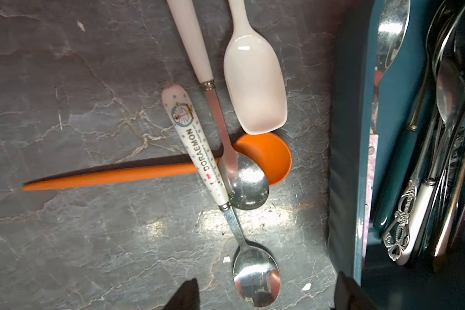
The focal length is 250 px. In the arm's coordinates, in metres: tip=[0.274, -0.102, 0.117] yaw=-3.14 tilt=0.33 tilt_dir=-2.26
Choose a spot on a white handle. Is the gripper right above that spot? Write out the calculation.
White handle: at (177, 101)
Going straight down, the gripper lands at: (240, 191)
Error right in the picture ~ -0.038 m
Error up in the picture ~ 0.063 m
Picture right, in the arm's axes = (cos(yaw), sin(yaw)) = (cos(-3.14), sin(-3.14)) = (-1.000, -0.002)
Picture up, in the arm's axes = (-sin(yaw), cos(yaw)) = (0.002, -1.000)
Move = error right * picture right + error up * picture up = -0.038 * (-1.000, -0.002) + 0.063 * (0.002, -1.000) = (0.038, -0.063) m
Goal = tip + move = (0.274, -0.102) + (0.038, -0.063) = (0.312, -0.165) m
Length of the move = sqrt(0.038**2 + (-0.063)**2) = 0.074 m
Lined up (within 0.02 m)? 0.074 >= 0.02, so no
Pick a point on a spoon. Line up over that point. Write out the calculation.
Spoon: at (257, 278)
Going straight down, the gripper lands at: (240, 191)
Error right in the picture ~ 0.012 m
Error up in the picture ~ -0.069 m
Picture right, in the arm's axes = (cos(yaw), sin(yaw)) = (cos(-3.14), sin(-3.14)) = (-1.000, -0.002)
Picture up, in the arm's axes = (-sin(yaw), cos(yaw)) = (0.002, -1.000)
Move = error right * picture right + error up * picture up = 0.012 * (-1.000, -0.002) + (-0.069) * (0.002, -1.000) = (-0.012, 0.069) m
Goal = tip + move = (0.274, -0.102) + (-0.012, 0.069) = (0.262, -0.033) m
Length of the move = sqrt((-0.012)**2 + 0.069**2) = 0.070 m
Lined up before moving (within 0.02 m)? 0.070 >= 0.02, so no
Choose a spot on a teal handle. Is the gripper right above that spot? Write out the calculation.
Teal handle: at (398, 165)
Going straight down, the gripper lands at: (240, 191)
Error right in the picture ~ 0.130 m
Error up in the picture ~ 0.012 m
Picture right, in the arm's axes = (cos(yaw), sin(yaw)) = (cos(-3.14), sin(-3.14)) = (-1.000, -0.002)
Picture up, in the arm's axes = (-sin(yaw), cos(yaw)) = (0.002, -1.000)
Move = error right * picture right + error up * picture up = 0.130 * (-1.000, -0.002) + 0.012 * (0.002, -1.000) = (-0.130, -0.012) m
Goal = tip + move = (0.274, -0.102) + (-0.130, -0.012) = (0.144, -0.114) m
Length of the move = sqrt((-0.130)**2 + (-0.012)**2) = 0.131 m
Lined up (within 0.02 m)? 0.131 >= 0.02, so no
